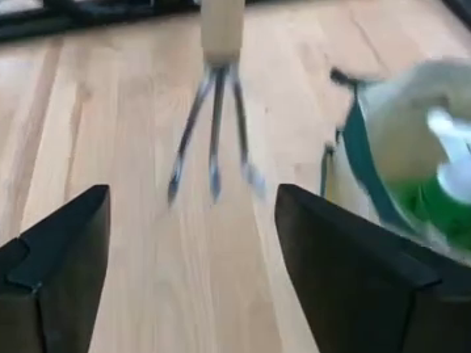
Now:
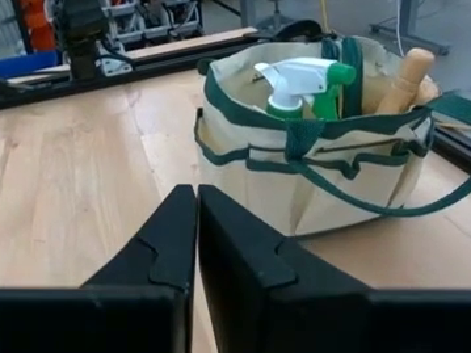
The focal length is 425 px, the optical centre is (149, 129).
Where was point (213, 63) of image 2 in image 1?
[360, 93]
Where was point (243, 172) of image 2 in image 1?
hidden
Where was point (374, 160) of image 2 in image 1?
out of view
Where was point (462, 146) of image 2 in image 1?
out of view
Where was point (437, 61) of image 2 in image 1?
out of view
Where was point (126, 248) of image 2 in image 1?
on the gripper
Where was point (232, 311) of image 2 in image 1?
on the gripper
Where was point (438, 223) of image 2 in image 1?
out of view
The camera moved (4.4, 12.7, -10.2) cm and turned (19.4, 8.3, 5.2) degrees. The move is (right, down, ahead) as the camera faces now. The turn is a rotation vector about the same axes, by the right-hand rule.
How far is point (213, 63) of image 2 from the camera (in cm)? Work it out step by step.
Match in image 1: (360, 93)
Lens distortion: small
With the camera's turn undone = (360, 93) rotated by (-19.4, -8.3, -5.2) degrees = (294, 221)
Parallax in y = 221 − 63 = 158 px
Pixels from centre = 221 − 129 = 92 px
Depth = (focal length × move down − pixels from centre × move ahead) ÷ parallax = (425 × 12.7 − 92 × (-10.2)) ÷ 158 = (5397.5 − (-938.4)) ÷ 158 = 6335.9 ÷ 158 = 40.1 cm
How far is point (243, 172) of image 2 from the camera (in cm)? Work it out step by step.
Match in image 1: hidden, so can't triangulate
Depth by eye ≈ 33.1 cm
